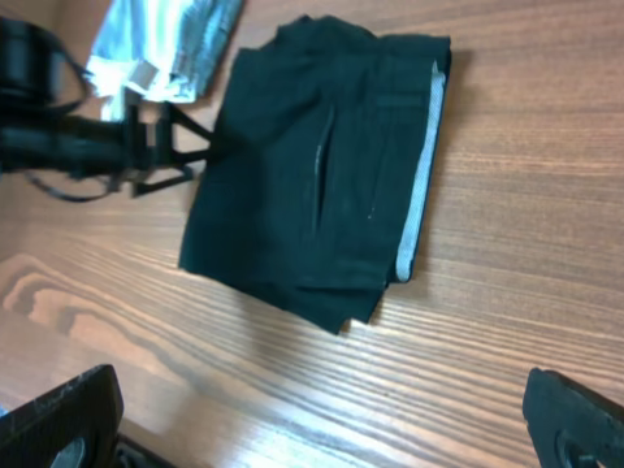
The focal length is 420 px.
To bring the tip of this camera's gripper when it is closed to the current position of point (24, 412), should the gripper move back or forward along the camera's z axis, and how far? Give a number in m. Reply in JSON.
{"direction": "back", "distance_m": 0.024}

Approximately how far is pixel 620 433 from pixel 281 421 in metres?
0.389

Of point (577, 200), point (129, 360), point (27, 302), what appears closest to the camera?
point (577, 200)

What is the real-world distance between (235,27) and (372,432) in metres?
0.516

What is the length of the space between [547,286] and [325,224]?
0.646 ft

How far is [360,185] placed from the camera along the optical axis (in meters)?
0.390

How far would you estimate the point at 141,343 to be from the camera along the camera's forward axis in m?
0.542

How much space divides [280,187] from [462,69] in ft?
0.689

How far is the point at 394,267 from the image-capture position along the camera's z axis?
361 millimetres

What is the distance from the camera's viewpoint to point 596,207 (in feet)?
1.004

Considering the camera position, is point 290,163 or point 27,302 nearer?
point 290,163

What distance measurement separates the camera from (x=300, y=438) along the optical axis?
1.308ft

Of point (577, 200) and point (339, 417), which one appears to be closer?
point (577, 200)

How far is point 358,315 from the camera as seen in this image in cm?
38.4

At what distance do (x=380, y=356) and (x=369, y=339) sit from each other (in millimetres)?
18

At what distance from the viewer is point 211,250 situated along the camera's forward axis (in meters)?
0.475

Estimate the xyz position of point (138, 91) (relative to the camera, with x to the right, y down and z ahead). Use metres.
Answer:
(-0.182, -0.150, 0.452)

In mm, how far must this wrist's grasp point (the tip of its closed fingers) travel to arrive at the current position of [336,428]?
321

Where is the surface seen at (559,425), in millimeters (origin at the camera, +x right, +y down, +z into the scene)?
(49, 38, 80)

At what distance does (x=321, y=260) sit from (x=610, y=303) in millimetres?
233

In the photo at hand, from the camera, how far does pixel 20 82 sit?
1.207 feet

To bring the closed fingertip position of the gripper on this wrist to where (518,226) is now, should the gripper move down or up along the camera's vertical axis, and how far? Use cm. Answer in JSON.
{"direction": "up", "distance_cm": 4.0}

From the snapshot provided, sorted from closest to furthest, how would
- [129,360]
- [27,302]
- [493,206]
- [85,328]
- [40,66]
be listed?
[493,206], [40,66], [129,360], [85,328], [27,302]

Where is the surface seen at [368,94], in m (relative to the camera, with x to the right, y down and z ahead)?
(0.054, -0.133, 0.399)

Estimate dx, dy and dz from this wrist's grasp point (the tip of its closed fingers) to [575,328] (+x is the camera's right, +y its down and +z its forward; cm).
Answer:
(18.9, 3.5, 20.4)

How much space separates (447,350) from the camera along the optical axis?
1.126 feet

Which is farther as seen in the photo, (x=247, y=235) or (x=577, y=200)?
(x=247, y=235)
